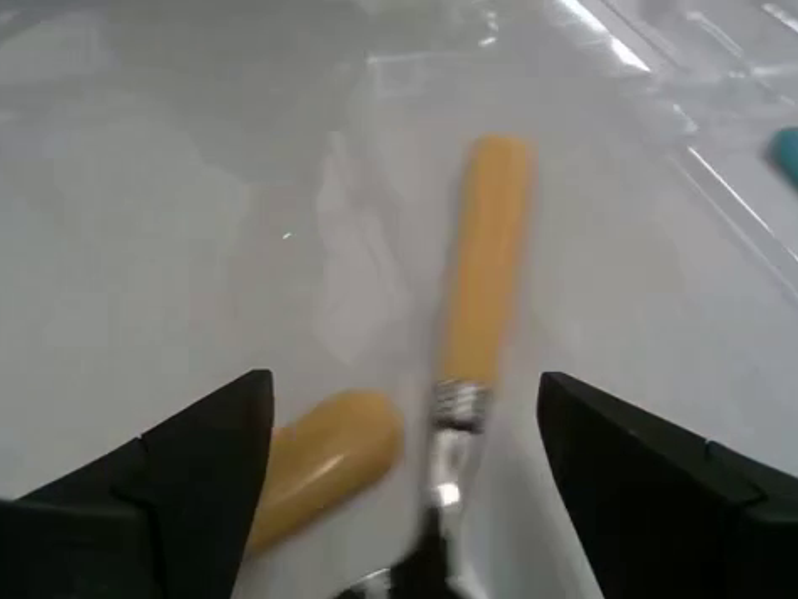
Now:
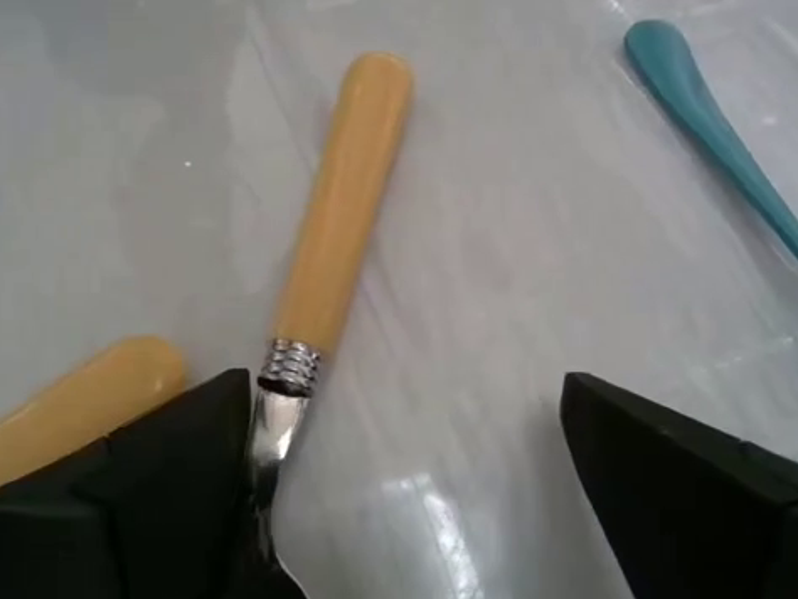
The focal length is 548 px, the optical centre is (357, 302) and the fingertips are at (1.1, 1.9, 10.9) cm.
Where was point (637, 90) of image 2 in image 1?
[788, 191]
